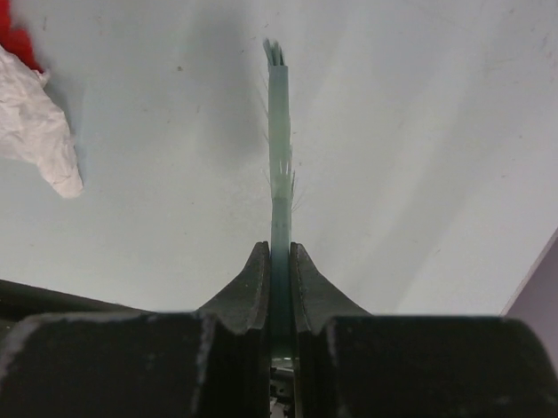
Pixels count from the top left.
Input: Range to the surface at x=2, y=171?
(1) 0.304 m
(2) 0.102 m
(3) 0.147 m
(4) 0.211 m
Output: (1) 0.304 m
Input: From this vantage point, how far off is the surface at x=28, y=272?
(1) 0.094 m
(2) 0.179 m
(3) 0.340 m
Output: (3) 0.340 m
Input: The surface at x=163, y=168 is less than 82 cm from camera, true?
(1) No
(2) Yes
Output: (2) Yes
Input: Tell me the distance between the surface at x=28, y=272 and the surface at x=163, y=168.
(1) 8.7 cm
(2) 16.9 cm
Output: (2) 16.9 cm
